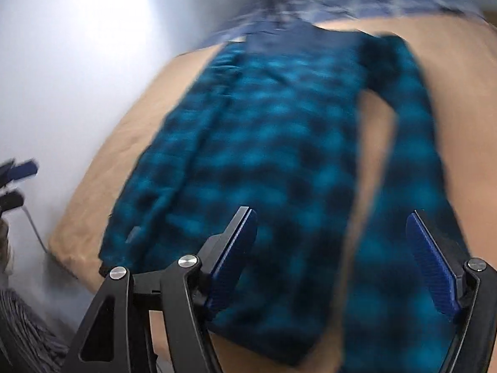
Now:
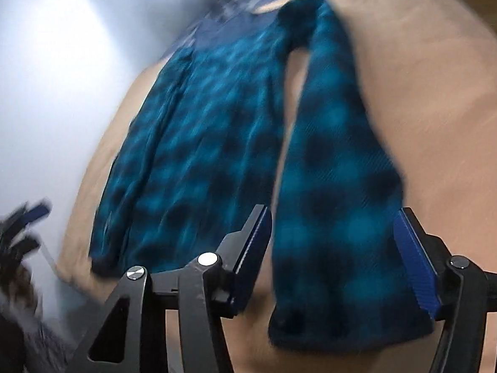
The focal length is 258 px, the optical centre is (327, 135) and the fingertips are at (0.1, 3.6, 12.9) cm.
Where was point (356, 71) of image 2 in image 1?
[437, 141]
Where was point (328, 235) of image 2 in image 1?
[400, 308]
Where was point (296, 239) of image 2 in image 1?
[372, 311]
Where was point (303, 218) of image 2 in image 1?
[381, 294]
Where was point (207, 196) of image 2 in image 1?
[270, 242]
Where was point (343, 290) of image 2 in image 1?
[408, 358]
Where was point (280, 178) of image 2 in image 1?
[357, 245]
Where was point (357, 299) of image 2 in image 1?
[419, 367]
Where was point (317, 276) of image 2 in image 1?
[388, 345]
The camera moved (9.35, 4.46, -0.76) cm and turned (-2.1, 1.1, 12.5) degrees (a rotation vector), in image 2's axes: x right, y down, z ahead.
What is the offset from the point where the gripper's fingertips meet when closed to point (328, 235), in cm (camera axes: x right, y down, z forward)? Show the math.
In image 1: (400, 308)
Lens distortion: too large to triangulate
Depth ≈ 20.0 cm
Right of the camera ≈ 0.1 cm
Down from the camera ≈ 8.2 cm
From the fingertips = (right, down, depth) - fingertips = (0.1, 8.2, 20.0) - (0.1, 3.6, 12.9) = (0.0, 4.6, 7.1) cm
Between the fingers? no
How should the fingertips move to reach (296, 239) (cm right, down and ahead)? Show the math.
In image 1: (372, 311)
Lens distortion: too large to triangulate
Depth ≈ 20.3 cm
Right of the camera ≈ -2.6 cm
Down from the camera ≈ 8.7 cm
From the fingertips = (right, down, depth) - fingertips = (-2.6, 8.7, 20.3) - (0.1, 3.6, 12.9) = (-2.7, 5.1, 7.4) cm
Between the fingers? no
